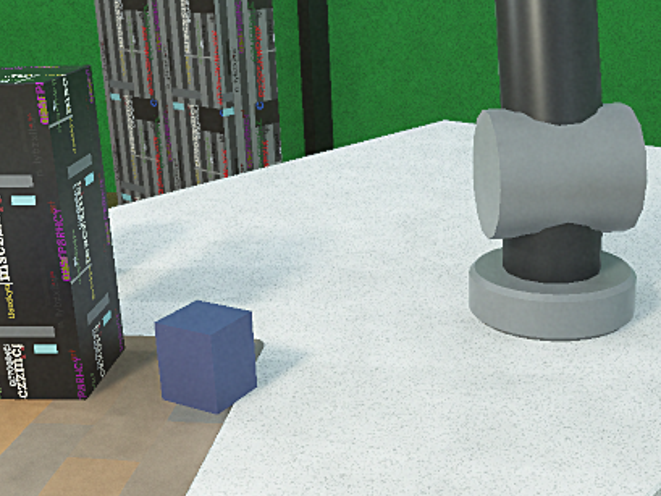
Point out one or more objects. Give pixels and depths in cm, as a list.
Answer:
- block (206, 356): 55.7 cm
- box (31, 228): 55.8 cm

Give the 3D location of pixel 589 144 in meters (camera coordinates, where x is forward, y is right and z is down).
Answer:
(0.622, 0.174, -0.070)

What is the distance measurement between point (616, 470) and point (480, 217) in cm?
24.6

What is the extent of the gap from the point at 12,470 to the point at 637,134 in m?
0.45

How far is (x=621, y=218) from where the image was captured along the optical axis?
64.1cm

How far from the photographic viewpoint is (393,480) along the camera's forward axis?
0.49m

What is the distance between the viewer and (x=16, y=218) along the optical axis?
55.7 cm

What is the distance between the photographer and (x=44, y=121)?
0.54m

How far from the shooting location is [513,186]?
61.9 cm

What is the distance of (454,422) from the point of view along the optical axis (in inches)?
21.48

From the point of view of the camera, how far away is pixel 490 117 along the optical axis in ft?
2.09

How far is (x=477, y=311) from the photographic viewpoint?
679mm

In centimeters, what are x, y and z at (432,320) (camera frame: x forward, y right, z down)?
(69.0, 7.6, 5.4)
